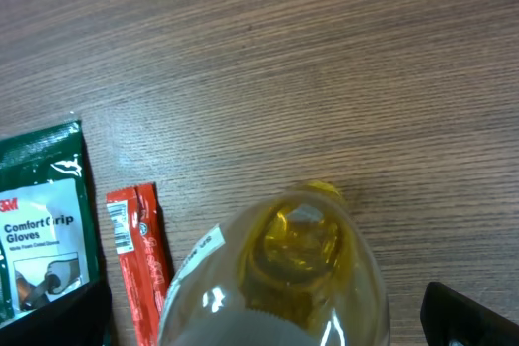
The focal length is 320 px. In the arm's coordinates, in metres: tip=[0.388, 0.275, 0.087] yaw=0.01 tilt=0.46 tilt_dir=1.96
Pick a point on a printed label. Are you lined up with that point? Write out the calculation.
Printed label: at (37, 213)
Where the gripper would land: (296, 237)
Gap right in the picture ≈ -0.170 m
Gap up in the picture ≈ 0.010 m
Picture right, in the arm's axes = (cos(yaw), sin(yaw)) = (cos(0.01), sin(0.01)) = (1.000, 0.010)
Picture up, in the arm's axes = (-sin(yaw), cos(yaw)) = (-0.010, 1.000)
Move = gap right * picture right + gap up * picture up = -0.170 * (1.000, 0.010) + 0.010 * (-0.010, 1.000) = (-0.170, 0.008) m
Target = tip + move = (0.388, 0.275) + (-0.170, 0.008) = (0.218, 0.283) m
Length of the move = sqrt((-0.170)^2 + 0.008^2) = 0.170 m
Lined up (within 0.02 m)? 0.170 >= 0.02, so no
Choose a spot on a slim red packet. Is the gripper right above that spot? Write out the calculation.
Slim red packet: at (132, 203)
Where the gripper would land: (296, 237)
Gap right in the picture ≈ -0.103 m
Gap up in the picture ≈ 0.018 m
Picture right, in the arm's axes = (cos(yaw), sin(yaw)) = (cos(0.01), sin(0.01)) = (1.000, 0.010)
Picture up, in the arm's axes = (-sin(yaw), cos(yaw)) = (-0.010, 1.000)
Move = gap right * picture right + gap up * picture up = -0.103 * (1.000, 0.010) + 0.018 * (-0.010, 1.000) = (-0.103, 0.017) m
Target = tip + move = (0.388, 0.275) + (-0.103, 0.017) = (0.285, 0.292) m
Length of the move = sqrt((-0.103)^2 + 0.017^2) = 0.104 m
Lined up (within 0.02 m)? 0.104 >= 0.02, so no
